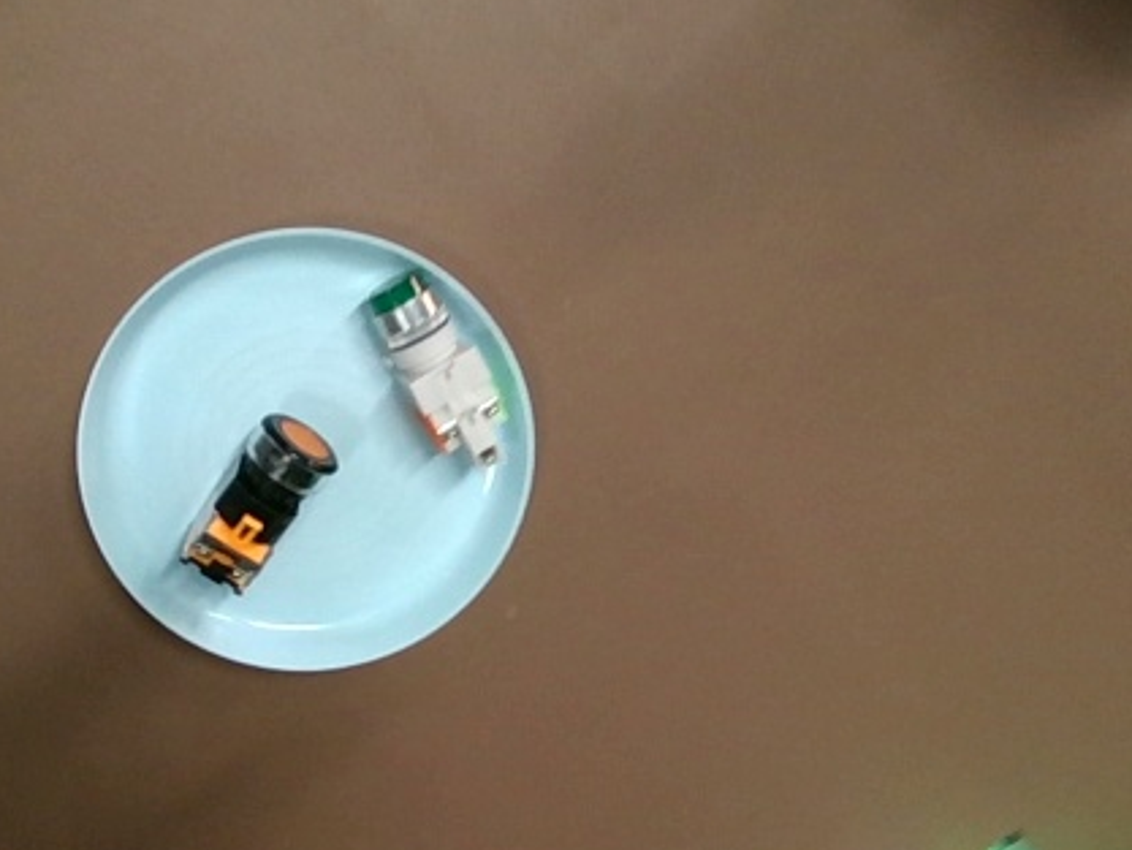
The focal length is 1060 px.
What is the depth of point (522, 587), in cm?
48.1
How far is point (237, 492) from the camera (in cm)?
41.1
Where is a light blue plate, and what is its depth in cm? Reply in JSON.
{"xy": [251, 332], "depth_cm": 42.0}
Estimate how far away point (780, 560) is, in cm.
50.0
